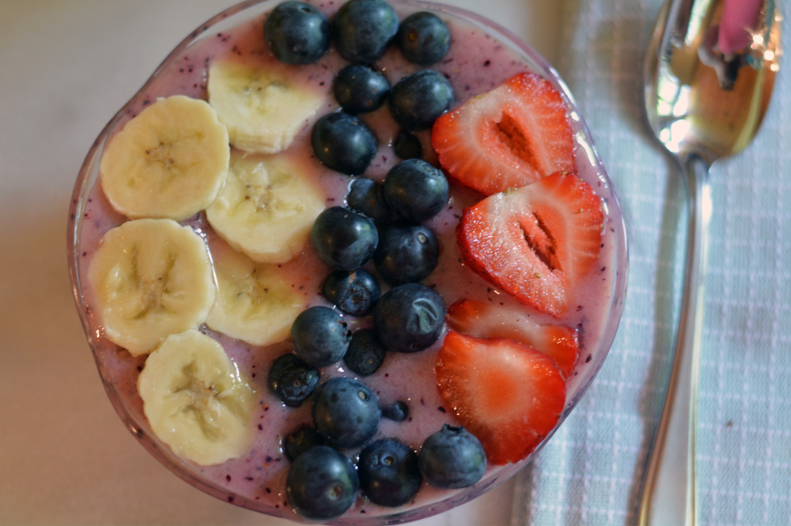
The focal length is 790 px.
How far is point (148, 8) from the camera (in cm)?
24.6
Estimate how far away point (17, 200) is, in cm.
23.4
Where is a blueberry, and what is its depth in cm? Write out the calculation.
Pixel: (322, 483)
Edge pixels: (304, 517), (338, 451)
Span in pixels = sqrt((338 - 304)^2 + (517 - 451)^2) = 74 px
Physical span: about 1.6 cm
Depth = focal length * physical span / span in pixels = 790 * 1.6 / 74 = 17.1 cm
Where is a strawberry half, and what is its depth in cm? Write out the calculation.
Pixel: (535, 239)
Edge pixels: (464, 260), (603, 219)
Span in pixels = sqrt((603 - 464)^2 + (260 - 219)^2) = 145 px
Physical span: about 3.4 cm
Depth = focal length * physical span / span in pixels = 790 * 3.4 / 145 = 18.5 cm
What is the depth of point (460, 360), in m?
0.182
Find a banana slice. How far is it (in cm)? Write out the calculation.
Pixel: (151, 282)
Edge pixels: (124, 347), (175, 222)
Span in pixels = sqrt((175 - 124)^2 + (347 - 222)^2) = 135 px
Physical span: about 3.2 cm
Depth = focal length * physical span / span in pixels = 790 * 3.2 / 135 = 18.7 cm
